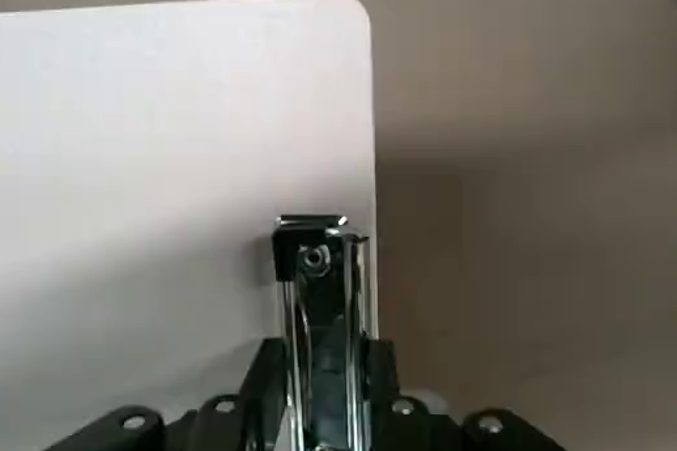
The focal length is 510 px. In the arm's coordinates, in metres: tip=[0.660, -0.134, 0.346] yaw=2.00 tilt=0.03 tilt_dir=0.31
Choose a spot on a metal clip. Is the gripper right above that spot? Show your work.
Metal clip: pixel (320, 340)
Spot straight below the gripper: (329, 366)
Offset right in the image ≈ -0.002 m
Offset up in the image ≈ 0.010 m
Image right, in the arm's axes = (cos(yaw), sin(yaw)) = (cos(2.00), sin(2.00)) = (-0.416, 0.909)
Image up, in the arm's axes = (-sin(yaw), cos(yaw)) = (-0.909, -0.416)
Move = offset right * image right + offset up * image up = -0.002 * (-0.416, 0.909) + 0.010 * (-0.909, -0.416) = (-0.008, -0.006) m
Goal = tip + move = (0.660, -0.134) + (-0.008, -0.006) = (0.652, -0.140) m
Distance to move = sqrt((-0.008)^2 + (-0.006)^2) = 0.010 m
Lined up (within 0.02 m)? 0.010 < 0.02, so yes
